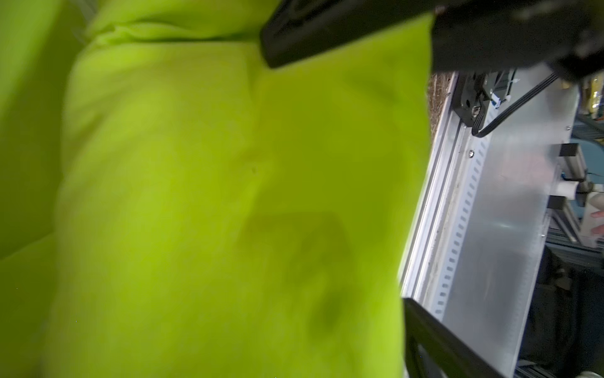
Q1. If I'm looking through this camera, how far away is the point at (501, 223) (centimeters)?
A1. 36.4 centimeters.

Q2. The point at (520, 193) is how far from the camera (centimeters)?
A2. 39.5 centimeters.

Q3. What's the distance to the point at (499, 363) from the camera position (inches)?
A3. 16.8 inches.

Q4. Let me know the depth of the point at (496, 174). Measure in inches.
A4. 13.1 inches.

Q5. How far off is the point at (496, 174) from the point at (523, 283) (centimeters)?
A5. 30.8 centimeters.

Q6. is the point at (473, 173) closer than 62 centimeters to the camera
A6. Yes.

